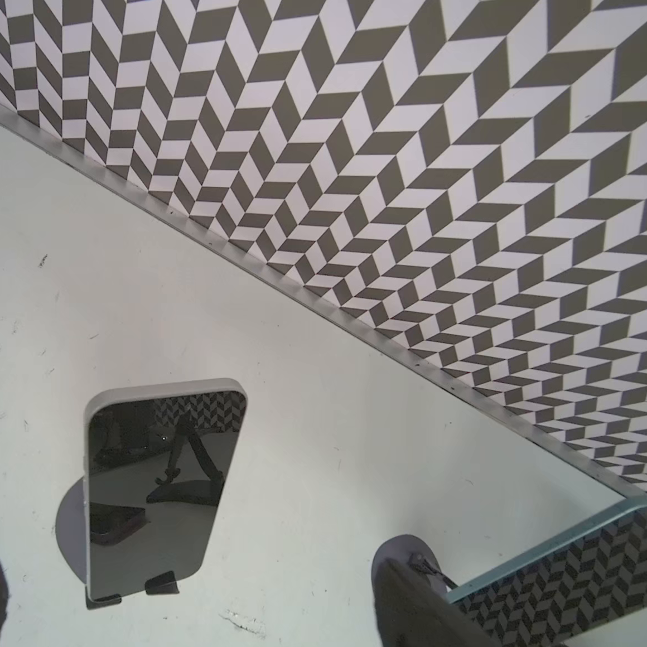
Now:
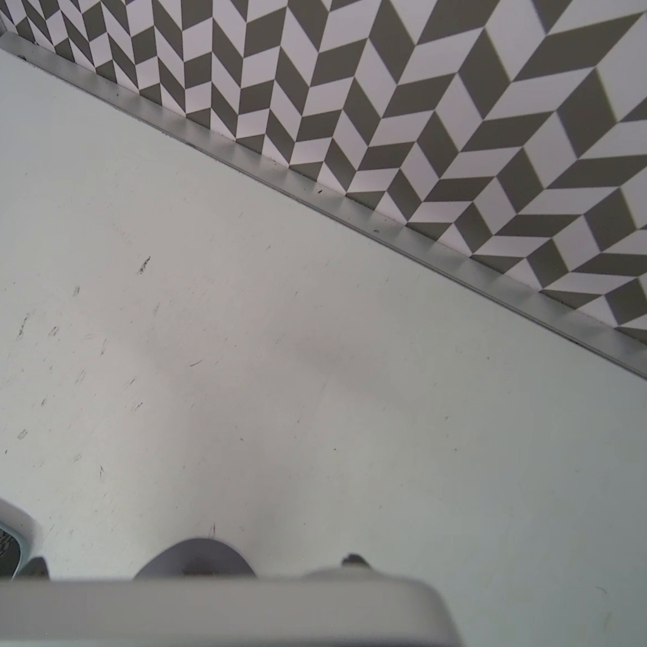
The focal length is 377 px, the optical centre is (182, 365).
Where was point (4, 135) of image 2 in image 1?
out of view
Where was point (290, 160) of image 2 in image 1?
[149, 187]
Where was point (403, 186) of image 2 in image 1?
[225, 214]
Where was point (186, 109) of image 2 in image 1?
[63, 134]
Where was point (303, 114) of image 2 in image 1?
[158, 157]
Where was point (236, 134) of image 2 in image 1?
[106, 161]
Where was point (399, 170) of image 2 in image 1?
[221, 204]
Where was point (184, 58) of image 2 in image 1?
[63, 97]
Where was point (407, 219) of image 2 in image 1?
[229, 237]
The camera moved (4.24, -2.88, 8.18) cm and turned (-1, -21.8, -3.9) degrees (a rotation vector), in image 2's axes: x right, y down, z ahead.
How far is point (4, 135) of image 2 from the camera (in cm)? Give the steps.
Match in image 1: out of view, so can't triangulate
Depth by eye ~ 31.4 cm
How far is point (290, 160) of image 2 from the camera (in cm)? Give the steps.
Match in image 1: (149, 187)
Lens distortion: small, but non-square pixels can throw off triangulation
Depth by eye ~ 30.7 cm
